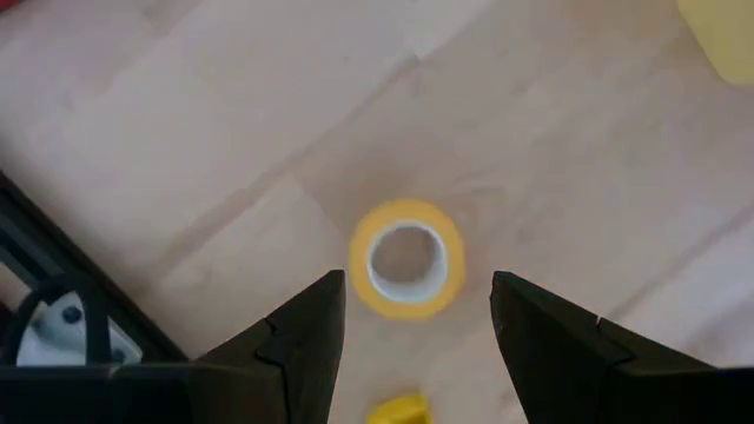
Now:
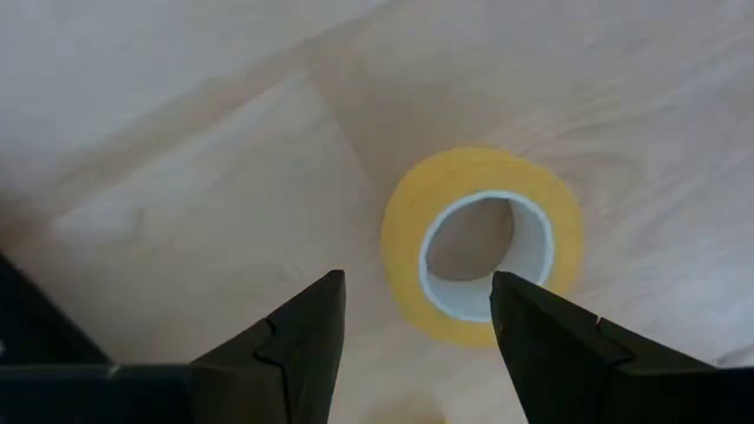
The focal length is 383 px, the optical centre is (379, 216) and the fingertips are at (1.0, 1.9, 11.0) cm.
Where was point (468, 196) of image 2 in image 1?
[390, 224]
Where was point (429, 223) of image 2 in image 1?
[368, 242]
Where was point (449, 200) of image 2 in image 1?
[378, 227]
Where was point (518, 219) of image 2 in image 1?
[430, 240]
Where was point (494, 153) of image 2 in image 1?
[408, 199]
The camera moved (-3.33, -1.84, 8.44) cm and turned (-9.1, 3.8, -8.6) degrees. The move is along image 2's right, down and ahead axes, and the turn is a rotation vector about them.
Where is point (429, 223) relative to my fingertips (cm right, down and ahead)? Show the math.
Same point in image 1: (368, 242)
Lens distortion: small
Corrected for the turn = (368, 242) rotated by (9.1, -3.8, 8.6) degrees = (343, 177)
Shift in x = 343 − 429 = -86 px
Pixels from centre = 343 − 379 = -36 px
Depth = (focal length × move right − pixels from centre × move ahead) ÷ shift = (383 × (-3.33) − (-36) × 8.44) ÷ (-86) = (-1275.39 − (-303.84)) ÷ (-86) = -971.55 ÷ (-86) = 11.3 cm
Right of the camera = (x − centre x) × depth ÷ focal length = (429 − 379) × 11.3 ÷ 383 = 1.5 cm
Down from the camera = (y − centre y) × depth ÷ focal length = (223 − 216) × 11.3 ÷ 383 = 0.2 cm
Offset = (right, down, depth) − fingertips = (1.5, 0.2, 11.3) − (1.0, 1.9, 11.0) = (0.5, -1.7, 0.3) cm
Between the fingers? maybe
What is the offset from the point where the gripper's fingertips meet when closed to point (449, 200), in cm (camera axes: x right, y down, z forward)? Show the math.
Same point in image 1: (378, 227)
Lens distortion: small
Corrected for the turn = (378, 227) rotated by (9.1, -3.8, 8.6) degrees = (355, 164)
Shift in x = 355 − 449 = -94 px
Pixels from centre = 355 − 379 = -24 px
Depth = (focal length × move right − pixels from centre × move ahead) ÷ shift = (383 × (-3.33) − (-24) × 8.44) ÷ (-94) = (-1275.39 − (-202.56)) ÷ (-94) = -1072.83 ÷ (-94) = 11.4 cm
Right of the camera = (x − centre x) × depth ÷ focal length = (449 − 379) × 11.4 ÷ 383 = 2.1 cm
Down from the camera = (y − centre y) × depth ÷ focal length = (200 − 216) × 11.4 ÷ 383 = -0.5 cm
Offset = (right, down, depth) − fingertips = (2.1, -0.5, 11.4) − (1.0, 1.9, 11.0) = (1.1, -2.4, 0.4) cm
Between the fingers? no
